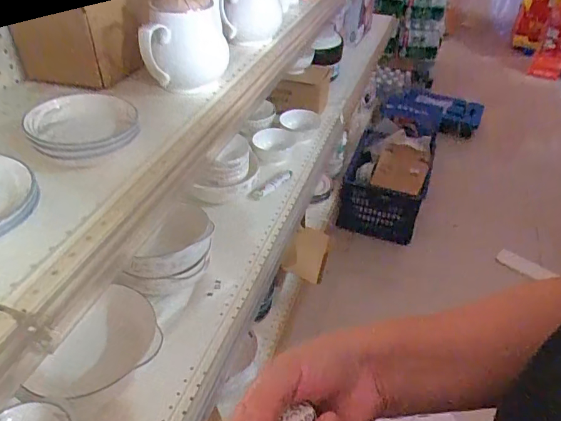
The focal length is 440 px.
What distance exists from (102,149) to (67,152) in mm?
40

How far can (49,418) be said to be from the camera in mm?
621

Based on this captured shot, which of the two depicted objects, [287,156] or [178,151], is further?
[287,156]

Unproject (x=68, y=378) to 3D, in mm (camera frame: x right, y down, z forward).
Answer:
(-376, 298, 787)

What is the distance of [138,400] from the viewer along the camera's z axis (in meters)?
0.72

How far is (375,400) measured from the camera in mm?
324

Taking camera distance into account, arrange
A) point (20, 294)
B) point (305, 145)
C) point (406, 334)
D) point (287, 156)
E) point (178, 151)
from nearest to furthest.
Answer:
point (406, 334) → point (20, 294) → point (178, 151) → point (287, 156) → point (305, 145)

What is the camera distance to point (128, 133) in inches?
22.50

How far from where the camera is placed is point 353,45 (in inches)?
81.69

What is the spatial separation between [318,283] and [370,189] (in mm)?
683

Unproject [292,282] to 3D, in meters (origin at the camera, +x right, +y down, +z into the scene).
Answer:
(0.041, 0.243, 1.493)

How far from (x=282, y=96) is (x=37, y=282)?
1.16 meters

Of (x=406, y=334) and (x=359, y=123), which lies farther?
(x=359, y=123)

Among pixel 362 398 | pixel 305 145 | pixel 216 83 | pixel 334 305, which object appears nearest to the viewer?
pixel 362 398

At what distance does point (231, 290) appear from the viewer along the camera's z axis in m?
0.93

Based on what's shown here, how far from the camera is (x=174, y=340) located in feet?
2.64

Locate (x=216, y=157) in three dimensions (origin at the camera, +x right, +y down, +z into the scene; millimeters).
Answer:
(-152, -126, 1053)

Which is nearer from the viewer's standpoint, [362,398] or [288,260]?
[362,398]

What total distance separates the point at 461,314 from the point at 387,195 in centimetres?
166.0

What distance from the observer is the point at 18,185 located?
18.98 inches

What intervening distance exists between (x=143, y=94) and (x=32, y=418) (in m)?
0.50

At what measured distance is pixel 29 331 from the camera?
386 mm

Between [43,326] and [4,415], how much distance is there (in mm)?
309
